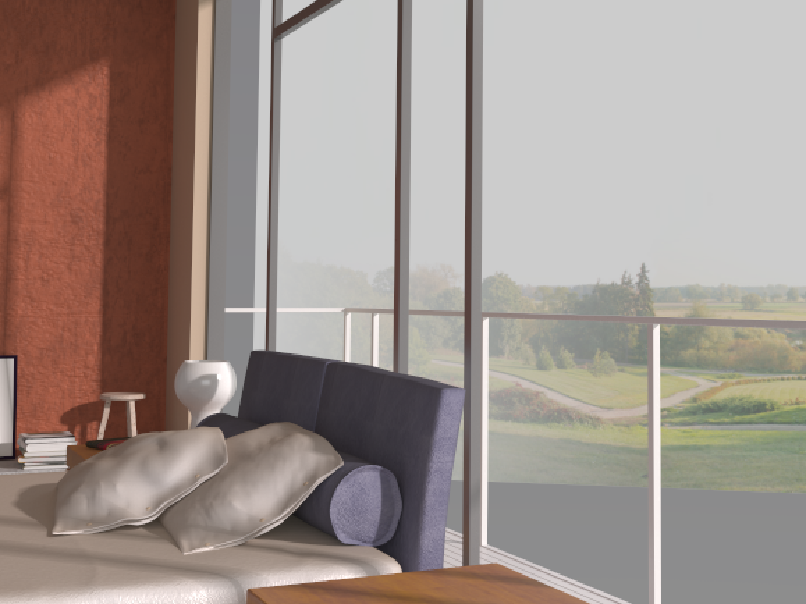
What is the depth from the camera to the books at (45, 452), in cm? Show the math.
Opposite edges: (23, 451), (66, 452)
Real span parallel to the image plane ≈ 22.4 cm
Apparent span = sqrt((66 - 23)^2 + (452 - 451)^2) = 43 px
Focal length ≈ 1230 px
Depth = focal length * real span / apparent span = 1230 * 22.4 / 43 = 640.7 cm
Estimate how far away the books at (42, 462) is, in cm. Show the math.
Opposite edges: (20, 462), (66, 461)
Real span parallel to the image plane ≈ 23.9 cm
Apparent span = sqrt((66 - 20)^2 + (462 - 461)^2) = 46 px
Depth = focal length * real span / apparent span = 1230 * 23.9 / 46 = 639.1 cm
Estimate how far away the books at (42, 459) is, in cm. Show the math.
Opposite edges: (18, 460), (66, 458)
Real span parallel to the image plane ≈ 24.7 cm
Apparent span = sqrt((66 - 18)^2 + (460 - 458)^2) = 48 px
Depth = focal length * real span / apparent span = 1230 * 24.7 / 48 = 632.9 cm
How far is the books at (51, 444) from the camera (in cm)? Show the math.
Opposite edges: (18, 443), (77, 443)
Real span parallel to the image plane ≈ 30.7 cm
Apparent span = 77 - 18 = 59 px
Depth = focal length * real span / apparent span = 1230 * 30.7 / 59 = 640.0 cm
